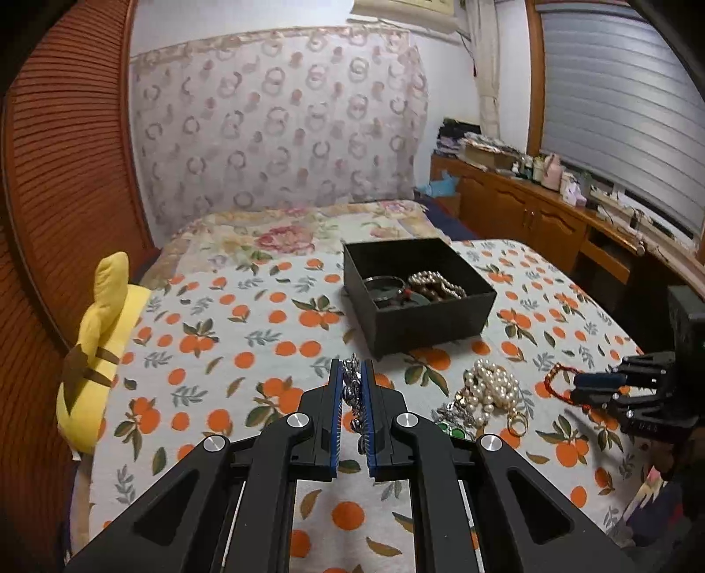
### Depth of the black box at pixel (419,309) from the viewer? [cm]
That's 22 centimetres.

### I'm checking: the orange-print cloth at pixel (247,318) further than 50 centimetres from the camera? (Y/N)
N

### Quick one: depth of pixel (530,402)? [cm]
Estimated at 20 centimetres.

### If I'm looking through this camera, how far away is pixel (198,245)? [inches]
39 inches, roughly.

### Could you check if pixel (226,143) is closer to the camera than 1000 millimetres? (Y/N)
N

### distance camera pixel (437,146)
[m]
Looks like 2.03 metres.

